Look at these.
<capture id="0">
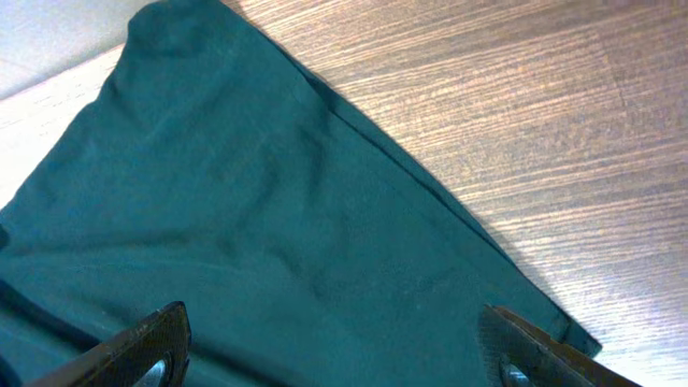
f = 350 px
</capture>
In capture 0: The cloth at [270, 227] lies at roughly 28.0 centimetres from the camera.
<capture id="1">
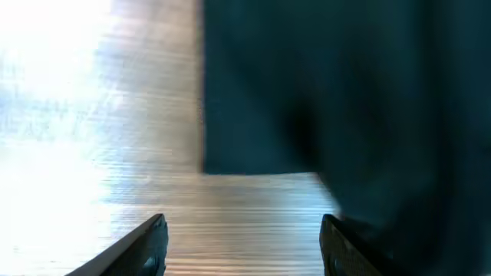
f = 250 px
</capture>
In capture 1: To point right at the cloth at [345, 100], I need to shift 6.1 centimetres to the right and 2.7 centimetres up.
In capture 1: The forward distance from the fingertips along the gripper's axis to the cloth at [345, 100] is 7.4 centimetres.
